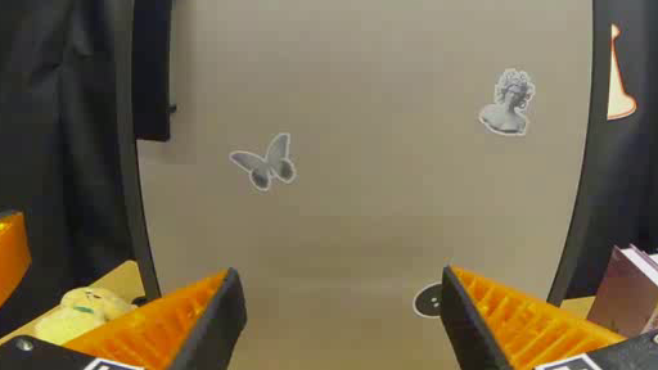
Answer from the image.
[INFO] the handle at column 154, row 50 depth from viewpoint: 260 mm
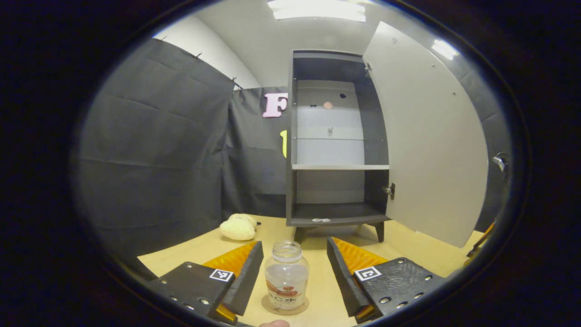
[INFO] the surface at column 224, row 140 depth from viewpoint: 1107 mm
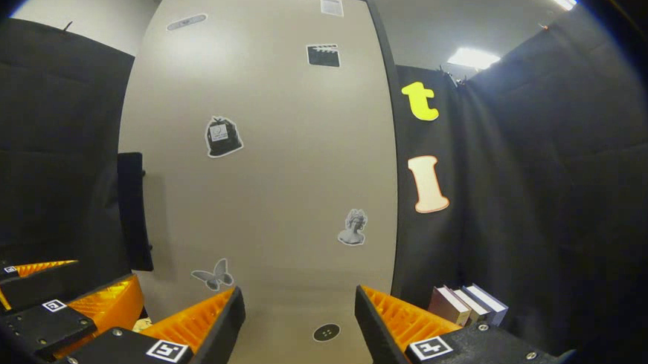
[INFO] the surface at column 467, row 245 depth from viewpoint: 879 mm
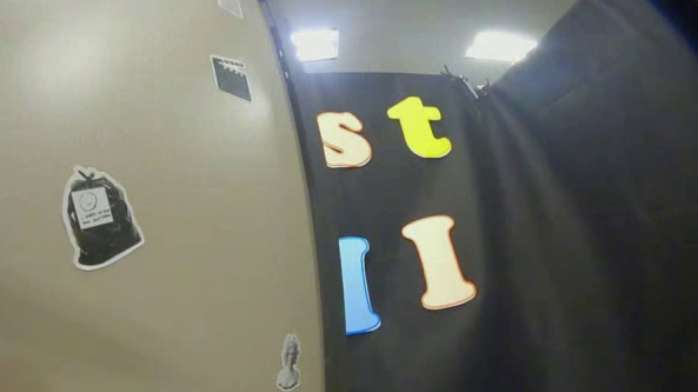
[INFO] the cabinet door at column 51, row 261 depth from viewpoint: 108 mm
